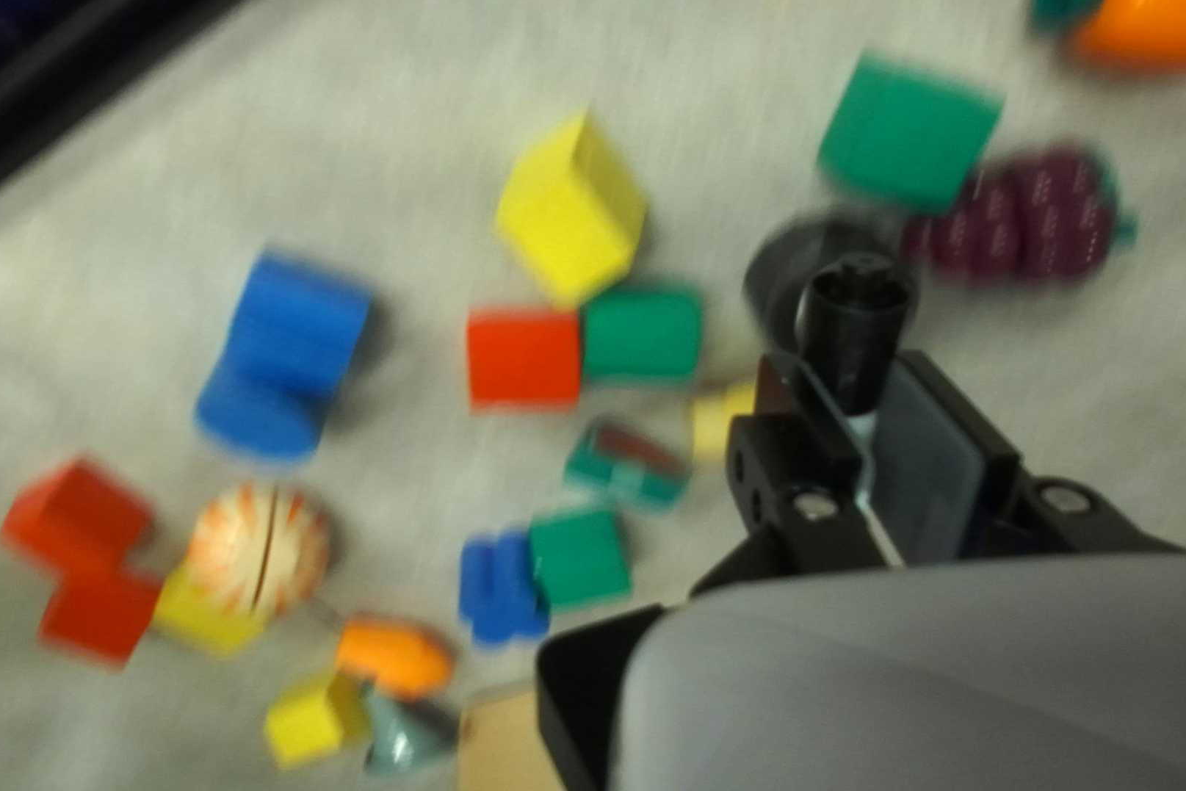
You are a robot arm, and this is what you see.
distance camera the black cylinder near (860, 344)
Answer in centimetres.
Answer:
Its depth is about 14.7 cm.
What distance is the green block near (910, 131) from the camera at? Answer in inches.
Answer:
Estimated at 9.4 in.
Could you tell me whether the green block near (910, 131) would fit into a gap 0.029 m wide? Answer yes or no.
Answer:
no
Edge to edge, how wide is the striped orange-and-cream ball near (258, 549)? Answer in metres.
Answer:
Looks like 0.053 m.
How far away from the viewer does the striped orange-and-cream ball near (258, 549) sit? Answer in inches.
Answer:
12.2 in, roughly.
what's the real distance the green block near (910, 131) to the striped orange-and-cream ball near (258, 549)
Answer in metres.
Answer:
Estimated: 0.273 m.
